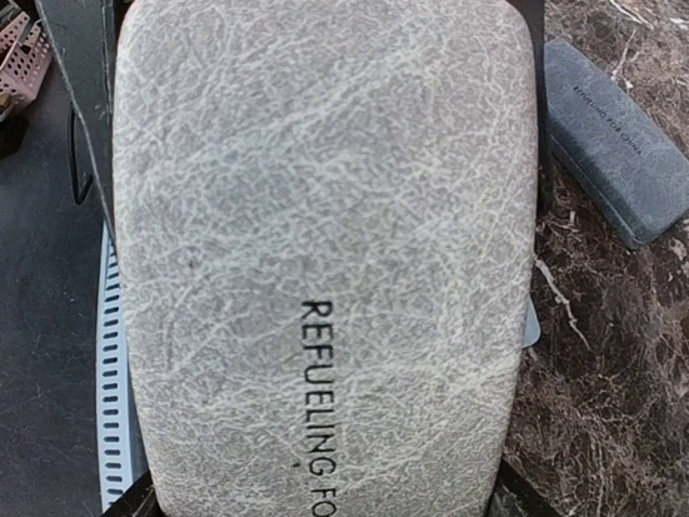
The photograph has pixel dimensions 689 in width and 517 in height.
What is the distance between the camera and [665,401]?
0.672ft

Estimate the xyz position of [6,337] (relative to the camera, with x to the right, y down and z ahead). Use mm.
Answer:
(-365, 86, 359)

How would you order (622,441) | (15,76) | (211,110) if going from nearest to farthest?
1. (211,110)
2. (622,441)
3. (15,76)

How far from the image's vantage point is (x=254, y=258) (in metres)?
0.058

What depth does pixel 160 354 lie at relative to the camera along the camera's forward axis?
0.195 ft

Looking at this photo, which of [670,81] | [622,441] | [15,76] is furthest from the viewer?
[15,76]

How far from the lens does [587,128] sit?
0.243 m

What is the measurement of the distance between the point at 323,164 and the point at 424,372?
0.114ft

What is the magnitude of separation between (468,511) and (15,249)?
52.8 centimetres

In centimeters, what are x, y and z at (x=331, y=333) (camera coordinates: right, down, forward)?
(-0.2, 1.1, 6.1)

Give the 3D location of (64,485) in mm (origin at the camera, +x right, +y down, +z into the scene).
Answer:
(-243, 199, 283)

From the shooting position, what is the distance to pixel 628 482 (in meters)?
0.195

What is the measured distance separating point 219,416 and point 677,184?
0.937 feet

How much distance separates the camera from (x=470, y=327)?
6.4 cm

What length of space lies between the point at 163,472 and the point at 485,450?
5.7 cm

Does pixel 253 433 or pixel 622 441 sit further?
pixel 622 441

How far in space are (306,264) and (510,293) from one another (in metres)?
0.032

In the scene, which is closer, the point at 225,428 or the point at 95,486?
the point at 225,428

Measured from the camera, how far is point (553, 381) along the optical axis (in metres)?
0.231

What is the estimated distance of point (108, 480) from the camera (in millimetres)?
276

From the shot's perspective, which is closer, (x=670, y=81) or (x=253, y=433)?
(x=253, y=433)

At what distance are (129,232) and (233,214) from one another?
0.016 metres

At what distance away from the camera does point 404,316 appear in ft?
0.205
